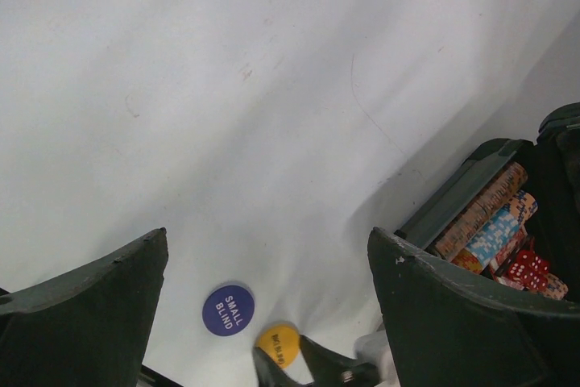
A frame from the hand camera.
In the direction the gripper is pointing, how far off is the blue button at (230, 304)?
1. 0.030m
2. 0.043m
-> 2. 0.043m
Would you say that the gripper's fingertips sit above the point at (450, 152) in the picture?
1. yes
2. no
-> 2. no
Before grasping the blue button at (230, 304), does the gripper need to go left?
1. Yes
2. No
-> 1. Yes
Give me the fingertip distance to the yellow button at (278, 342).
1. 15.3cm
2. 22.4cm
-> 2. 22.4cm
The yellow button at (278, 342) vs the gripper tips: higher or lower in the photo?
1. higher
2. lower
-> 2. lower
